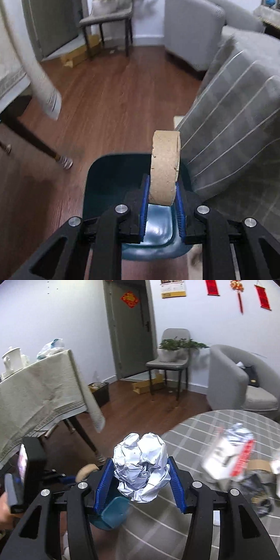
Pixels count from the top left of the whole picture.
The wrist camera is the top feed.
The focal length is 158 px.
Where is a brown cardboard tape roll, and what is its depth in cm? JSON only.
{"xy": [164, 167], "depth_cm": 10.6}
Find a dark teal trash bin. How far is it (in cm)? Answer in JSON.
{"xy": [106, 187], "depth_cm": 40.1}
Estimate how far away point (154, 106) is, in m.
0.851
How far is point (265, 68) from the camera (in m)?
0.132
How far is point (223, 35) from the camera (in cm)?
76.4
